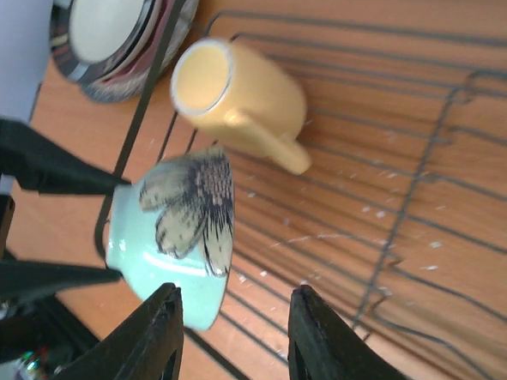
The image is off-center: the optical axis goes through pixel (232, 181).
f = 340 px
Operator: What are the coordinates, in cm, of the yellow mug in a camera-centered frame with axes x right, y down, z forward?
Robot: (-0.1, -5.9, 22.5)
